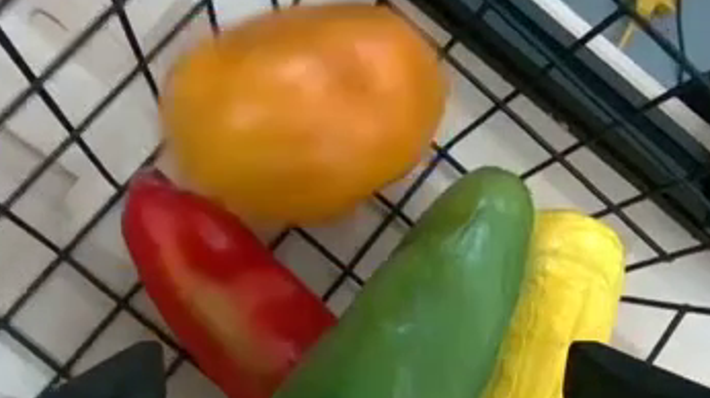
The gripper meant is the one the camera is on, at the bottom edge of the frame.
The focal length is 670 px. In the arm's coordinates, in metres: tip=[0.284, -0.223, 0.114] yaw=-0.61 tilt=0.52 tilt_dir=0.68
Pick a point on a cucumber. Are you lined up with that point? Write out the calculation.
Cucumber: at (372, 392)
Going straight down, the gripper lands at: (325, 370)
Error right in the picture ~ 0.011 m
Error up in the picture ~ -0.005 m
Picture right, in the arm's axes = (cos(yaw), sin(yaw)) = (cos(-0.61), sin(-0.61)) = (0.820, -0.573)
Picture up, in the arm's axes = (-sin(yaw), cos(yaw)) = (0.573, 0.820)
Move = error right * picture right + error up * picture up = 0.011 * (0.820, -0.573) + (-0.005) * (0.573, 0.820) = (0.006, -0.010) m
New position = tip + move = (0.284, -0.223) + (0.006, -0.010) = (0.290, -0.233) m
Distance to move = sqrt(0.006**2 + (-0.010)**2) = 0.012 m
Lined up (within 0.02 m)? 0.012 < 0.02, so yes
